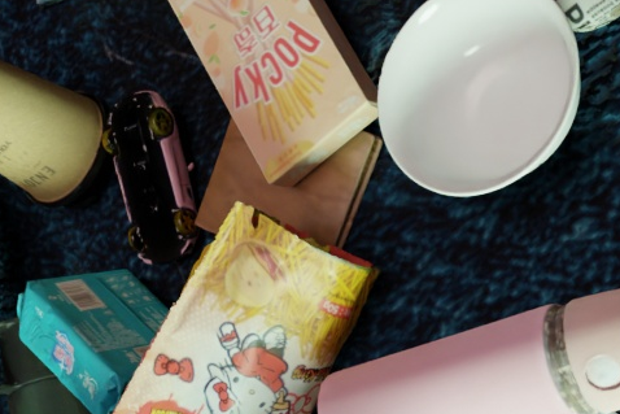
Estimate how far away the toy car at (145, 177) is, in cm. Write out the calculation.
Opposite edges: (132, 92), (173, 262)
True size: about 12.3 cm
Size in pixels = sqrt((173 - 132)^2 + (262 - 92)^2) = 175 px
Focal length: about 1190 px
Distance = focal length * true size / size in pixels = 1190 * 12.3 / 175 = 83.6 cm
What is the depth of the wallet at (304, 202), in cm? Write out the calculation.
Opposite edges: (211, 173), (364, 191)
True size: about 10.1 cm
Size in pixels = sqrt((364 - 211)^2 + (191 - 173)^2) = 154 px
Distance = focal length * true size / size in pixels = 1190 * 10.1 / 154 = 78.0 cm
